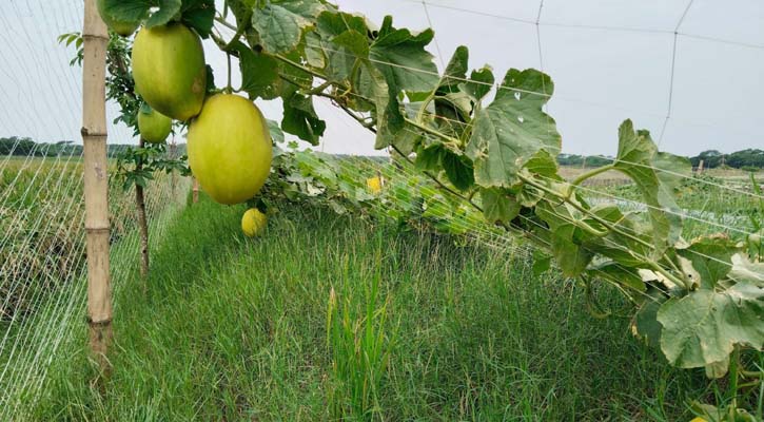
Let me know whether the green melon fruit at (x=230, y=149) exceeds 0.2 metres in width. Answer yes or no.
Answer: no
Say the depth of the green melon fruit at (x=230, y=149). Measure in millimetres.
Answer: 1222 millimetres or so.
